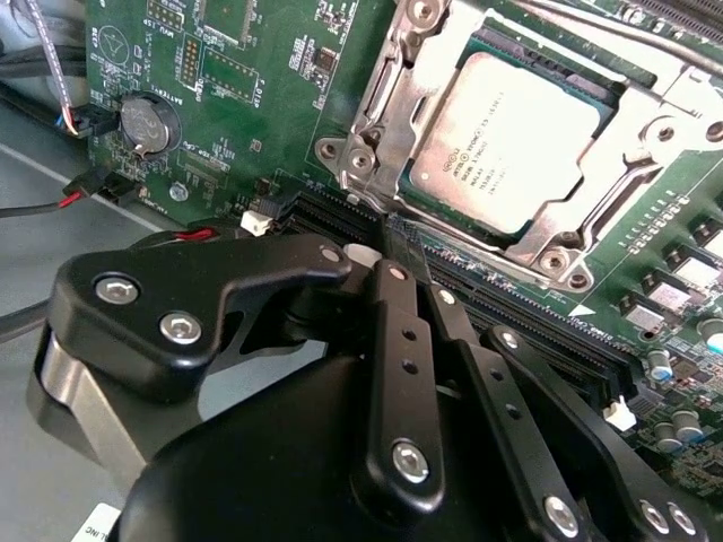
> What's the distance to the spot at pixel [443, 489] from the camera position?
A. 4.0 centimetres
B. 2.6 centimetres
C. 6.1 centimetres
C
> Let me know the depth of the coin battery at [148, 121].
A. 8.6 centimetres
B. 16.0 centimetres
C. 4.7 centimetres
B
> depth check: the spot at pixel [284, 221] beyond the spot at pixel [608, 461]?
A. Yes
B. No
A
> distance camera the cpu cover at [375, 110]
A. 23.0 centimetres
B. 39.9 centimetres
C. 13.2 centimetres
C
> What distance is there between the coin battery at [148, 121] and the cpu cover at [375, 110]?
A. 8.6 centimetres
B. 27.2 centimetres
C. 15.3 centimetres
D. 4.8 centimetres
A
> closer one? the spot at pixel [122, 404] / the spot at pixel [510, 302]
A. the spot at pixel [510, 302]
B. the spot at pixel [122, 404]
B
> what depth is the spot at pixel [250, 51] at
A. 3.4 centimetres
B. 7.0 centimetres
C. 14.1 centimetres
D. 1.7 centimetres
C
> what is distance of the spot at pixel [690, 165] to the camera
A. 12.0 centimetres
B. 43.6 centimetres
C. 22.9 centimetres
A
